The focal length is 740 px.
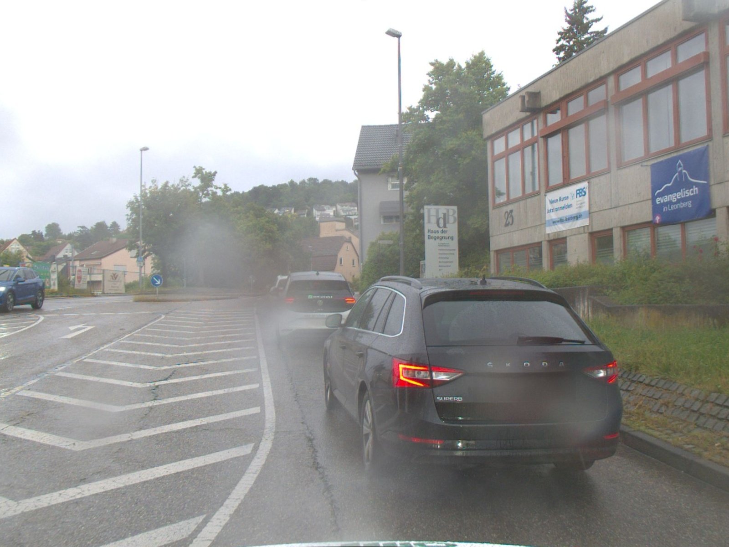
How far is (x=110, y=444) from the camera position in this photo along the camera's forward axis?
6655 millimetres

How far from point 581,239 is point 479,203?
9744 millimetres

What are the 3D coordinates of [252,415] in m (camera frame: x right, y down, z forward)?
(-1.23, 1.48, 8.10)

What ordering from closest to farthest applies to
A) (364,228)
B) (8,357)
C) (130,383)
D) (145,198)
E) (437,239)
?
(130,383)
(8,357)
(437,239)
(364,228)
(145,198)

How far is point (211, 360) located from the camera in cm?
1313

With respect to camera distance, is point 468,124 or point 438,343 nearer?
point 438,343

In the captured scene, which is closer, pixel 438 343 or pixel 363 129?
pixel 438 343

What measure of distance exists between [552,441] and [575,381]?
36cm

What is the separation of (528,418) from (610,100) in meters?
17.3

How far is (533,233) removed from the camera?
2399 cm

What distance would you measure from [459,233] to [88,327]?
18.7m

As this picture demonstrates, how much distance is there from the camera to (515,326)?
4536mm

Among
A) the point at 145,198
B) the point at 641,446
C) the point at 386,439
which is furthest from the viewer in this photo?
the point at 145,198

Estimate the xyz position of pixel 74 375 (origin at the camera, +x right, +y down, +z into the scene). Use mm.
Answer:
(-4354, 1462, 11040)

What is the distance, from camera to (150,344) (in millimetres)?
16056

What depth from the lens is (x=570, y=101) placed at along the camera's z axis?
2195 centimetres

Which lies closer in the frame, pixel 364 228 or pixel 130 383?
pixel 130 383

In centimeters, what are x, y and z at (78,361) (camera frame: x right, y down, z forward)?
(-502, 146, 1288)

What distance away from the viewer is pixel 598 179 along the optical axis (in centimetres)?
2048

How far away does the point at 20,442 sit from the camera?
268 inches

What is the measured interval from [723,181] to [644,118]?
315cm

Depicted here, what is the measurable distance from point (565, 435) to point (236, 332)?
1536cm

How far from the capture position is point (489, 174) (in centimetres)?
2714
